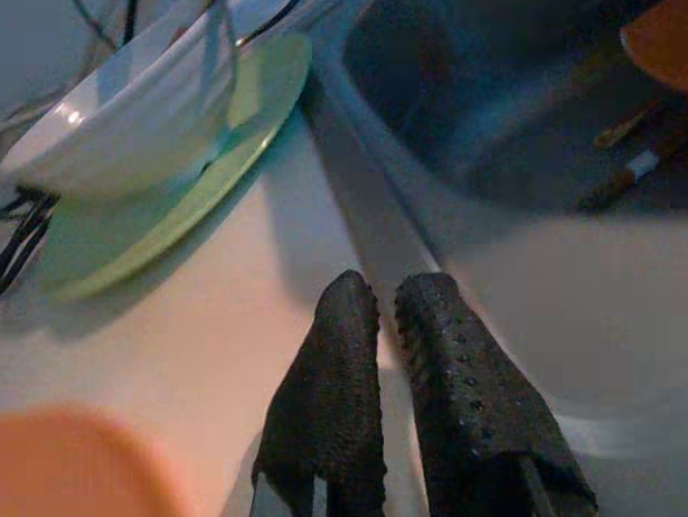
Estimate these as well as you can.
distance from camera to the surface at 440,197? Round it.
6 inches

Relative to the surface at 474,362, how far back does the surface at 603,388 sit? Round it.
1 inch

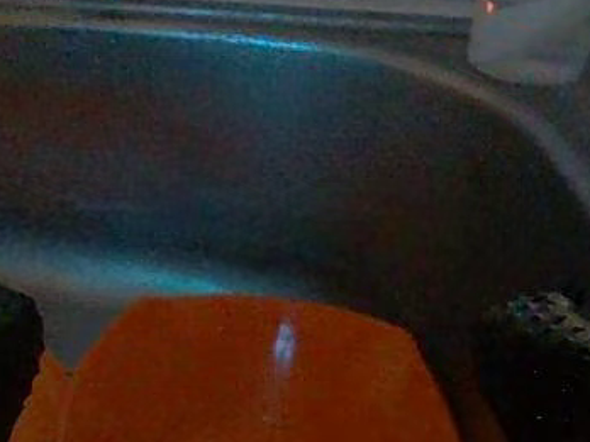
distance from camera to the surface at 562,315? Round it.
4 inches

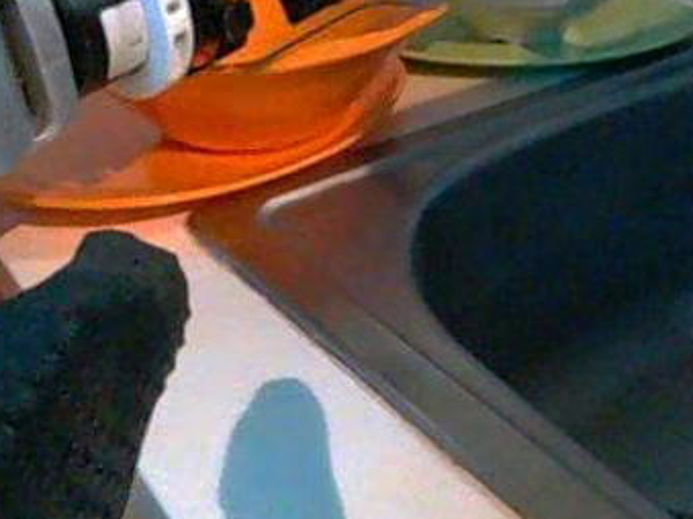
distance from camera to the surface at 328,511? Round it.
8 inches

